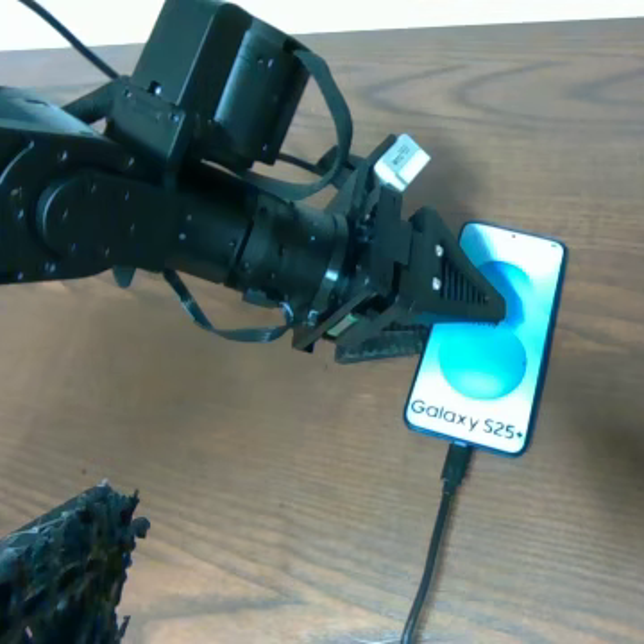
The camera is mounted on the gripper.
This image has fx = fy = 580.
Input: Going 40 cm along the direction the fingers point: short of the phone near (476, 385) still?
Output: no
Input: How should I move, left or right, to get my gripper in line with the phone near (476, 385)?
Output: right
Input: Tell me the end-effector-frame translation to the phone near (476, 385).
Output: right by 4.3 cm; down by 11.2 cm; forward by 23.4 cm
